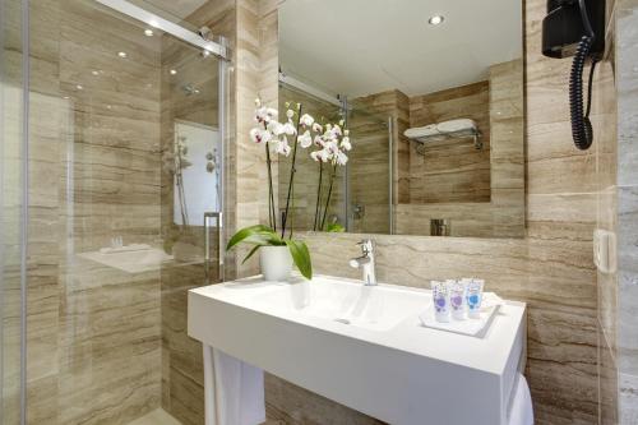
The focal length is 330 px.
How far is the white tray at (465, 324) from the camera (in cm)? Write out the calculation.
Edges: (421, 325), (503, 301)
Physical span ≈ 20.2 cm
Span in the image = √((503 - 421)² + (325 - 301)²) = 85 px
Distance = focal length × physical span / span in the image = 330 × 20.2 / 85 = 78.4 cm
